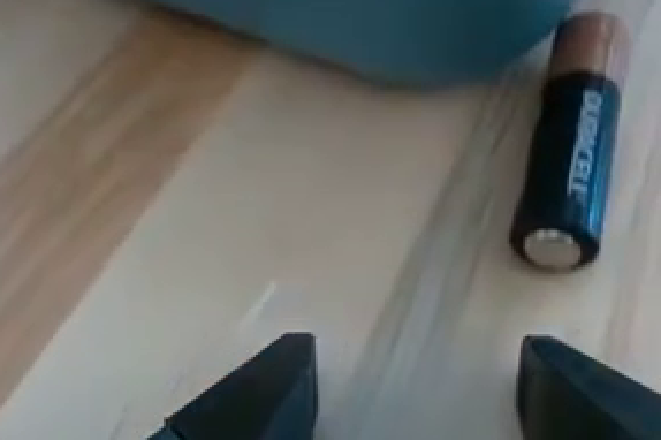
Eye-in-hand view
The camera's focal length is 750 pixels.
How wide does the hand have to open to take the copper-tipped battery @ (570, 157)? Use a full sentence. The span of the copper-tipped battery @ (570, 157) from edge to edge is 1.3 cm.
What's the range from the camera to the copper-tipped battery @ (570, 157)? Use a full sentence. The range from the camera to the copper-tipped battery @ (570, 157) is 12.0 cm.
